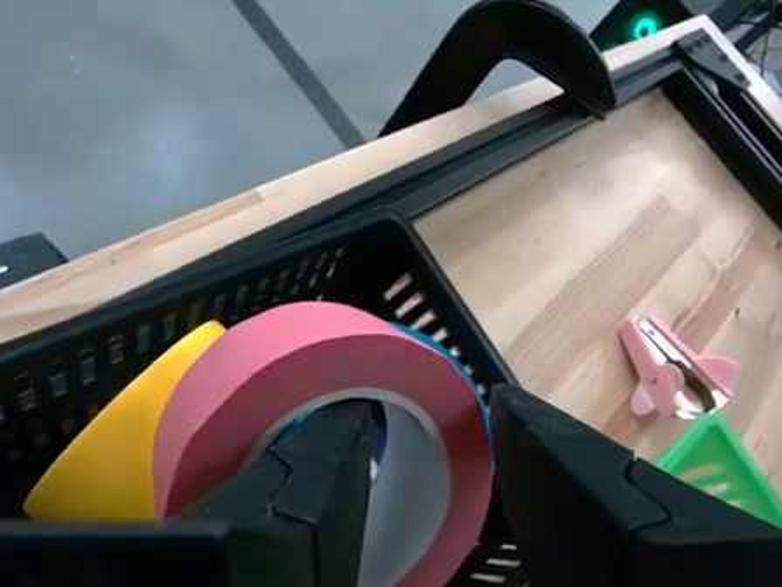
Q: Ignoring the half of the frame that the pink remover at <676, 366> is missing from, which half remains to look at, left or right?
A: right
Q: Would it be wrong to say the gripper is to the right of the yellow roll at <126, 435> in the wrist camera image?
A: no
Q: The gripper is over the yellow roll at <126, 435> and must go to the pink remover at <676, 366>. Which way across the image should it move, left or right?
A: right
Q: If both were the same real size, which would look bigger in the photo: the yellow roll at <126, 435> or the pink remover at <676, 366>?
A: the yellow roll
